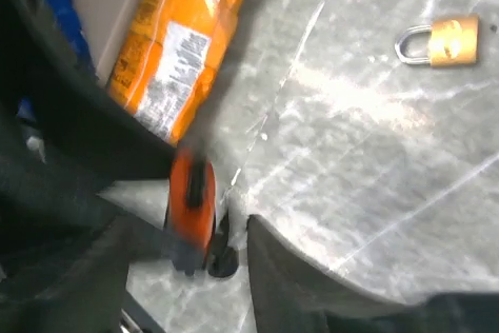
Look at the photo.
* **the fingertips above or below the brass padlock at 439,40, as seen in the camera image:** below
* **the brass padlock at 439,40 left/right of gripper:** right
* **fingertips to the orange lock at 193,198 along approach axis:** 19 mm
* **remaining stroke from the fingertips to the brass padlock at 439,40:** 203 mm
